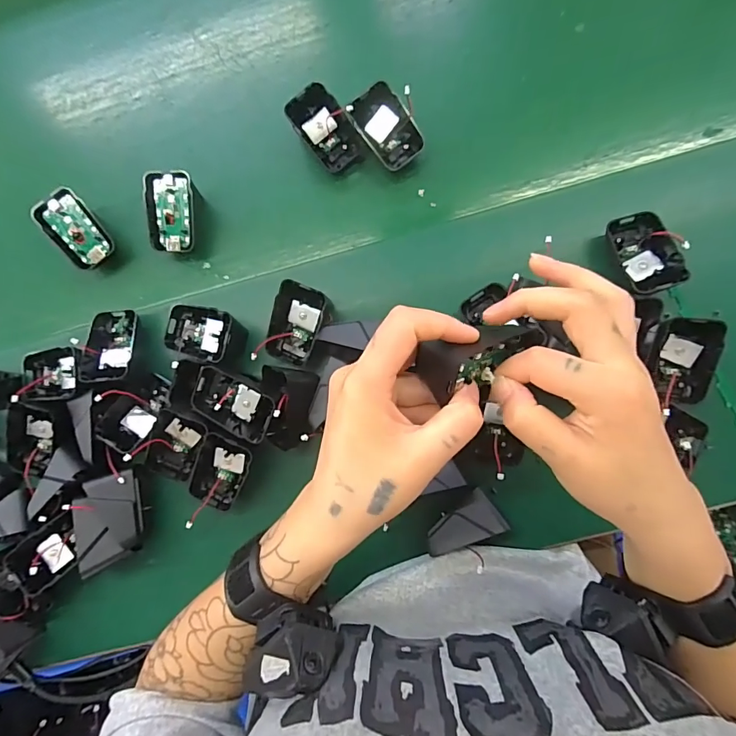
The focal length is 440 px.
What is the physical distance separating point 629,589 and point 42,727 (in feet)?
1.85

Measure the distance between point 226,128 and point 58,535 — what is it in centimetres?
40.7

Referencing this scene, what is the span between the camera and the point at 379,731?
203mm

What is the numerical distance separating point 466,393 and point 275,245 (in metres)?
0.27

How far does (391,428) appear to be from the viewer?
0.23 m

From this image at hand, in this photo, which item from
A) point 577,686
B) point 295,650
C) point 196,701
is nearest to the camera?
point 577,686

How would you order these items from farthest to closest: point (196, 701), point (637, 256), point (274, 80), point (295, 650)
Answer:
point (274, 80) > point (637, 256) > point (196, 701) > point (295, 650)

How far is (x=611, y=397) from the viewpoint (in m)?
0.21

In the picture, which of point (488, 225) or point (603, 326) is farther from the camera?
point (488, 225)

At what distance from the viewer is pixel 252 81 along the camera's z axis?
0.44 m

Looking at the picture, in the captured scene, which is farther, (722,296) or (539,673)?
(722,296)

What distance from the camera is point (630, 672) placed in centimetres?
22.0

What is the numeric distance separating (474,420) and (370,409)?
0.05 metres

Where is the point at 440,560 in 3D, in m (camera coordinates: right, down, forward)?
(0.059, 0.156, 0.360)

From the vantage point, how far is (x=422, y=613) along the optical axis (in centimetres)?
32.0

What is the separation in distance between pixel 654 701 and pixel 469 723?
0.09m

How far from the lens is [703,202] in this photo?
0.39 metres

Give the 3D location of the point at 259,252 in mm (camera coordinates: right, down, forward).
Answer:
(-105, -112, 428)

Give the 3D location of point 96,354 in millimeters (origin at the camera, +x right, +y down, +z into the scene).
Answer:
(-240, -12, 392)

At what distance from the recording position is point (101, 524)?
1.219 feet

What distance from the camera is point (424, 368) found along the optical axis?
0.859 ft

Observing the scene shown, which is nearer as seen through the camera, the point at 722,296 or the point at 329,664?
the point at 329,664

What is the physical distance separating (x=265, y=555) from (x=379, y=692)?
9.3 cm
